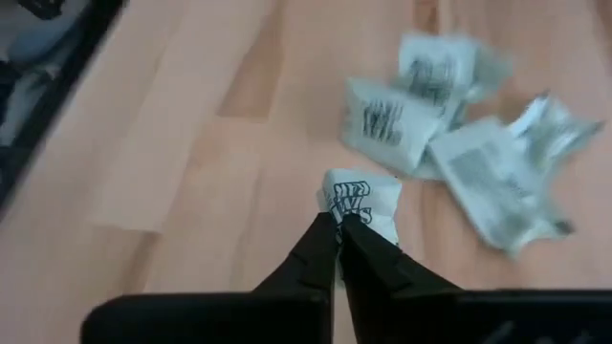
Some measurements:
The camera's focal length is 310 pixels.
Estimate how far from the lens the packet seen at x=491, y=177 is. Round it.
14 cm.
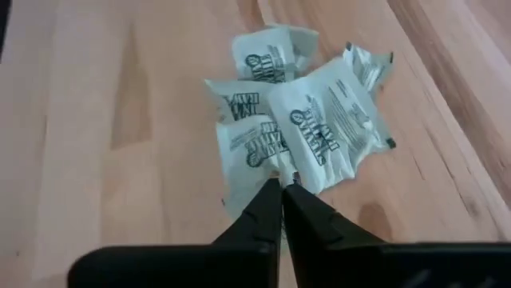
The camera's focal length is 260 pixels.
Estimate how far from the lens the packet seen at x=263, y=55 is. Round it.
14 cm.
